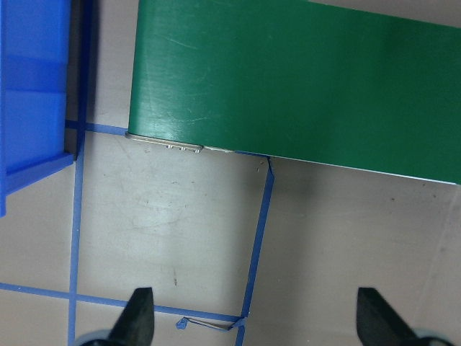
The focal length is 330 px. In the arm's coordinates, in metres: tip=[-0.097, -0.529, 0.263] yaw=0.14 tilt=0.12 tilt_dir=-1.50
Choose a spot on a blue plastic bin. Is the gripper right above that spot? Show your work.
Blue plastic bin: pixel (34, 29)
Spot straight below the gripper: (244, 172)
Error right in the picture ≈ -0.198 m
Error up in the picture ≈ 0.157 m
Picture right, in the arm's axes = (cos(yaw), sin(yaw)) = (cos(0.14), sin(0.14)) = (0.990, 0.140)
Picture up, in the arm's axes = (-sin(yaw), cos(yaw)) = (-0.140, 0.990)
Move = error right × picture right + error up × picture up = -0.198 × (0.990, 0.140) + 0.157 × (-0.140, 0.990) = (-0.218, 0.128) m
New position = tip + move = (-0.097, -0.529) + (-0.218, 0.128) = (-0.315, -0.401) m
Length of the move = √((-0.218)² + 0.128²) = 0.253 m
Lined up (within 0.02 m)? 0.253 ≥ 0.02, so no
